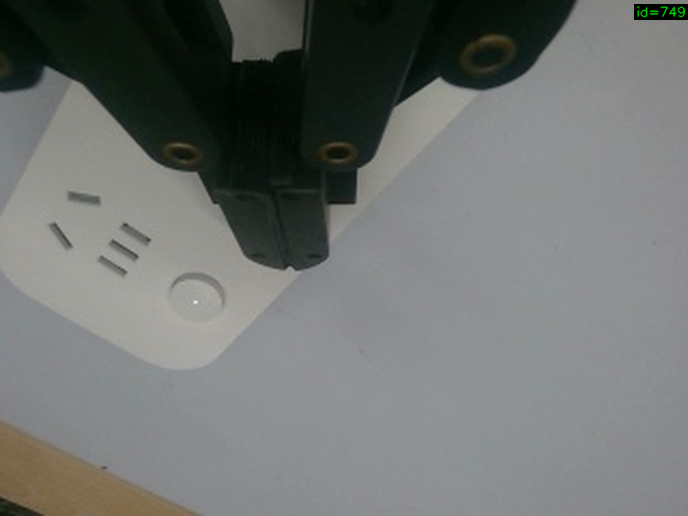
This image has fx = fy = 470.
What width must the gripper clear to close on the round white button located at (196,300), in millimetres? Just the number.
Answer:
14
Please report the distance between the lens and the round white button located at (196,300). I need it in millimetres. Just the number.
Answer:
125
